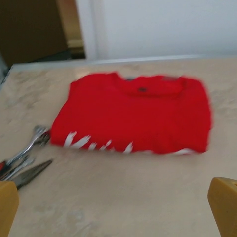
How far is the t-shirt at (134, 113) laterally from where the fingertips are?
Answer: 38 millimetres right.
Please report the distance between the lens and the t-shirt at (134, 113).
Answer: Approximately 323 millimetres.
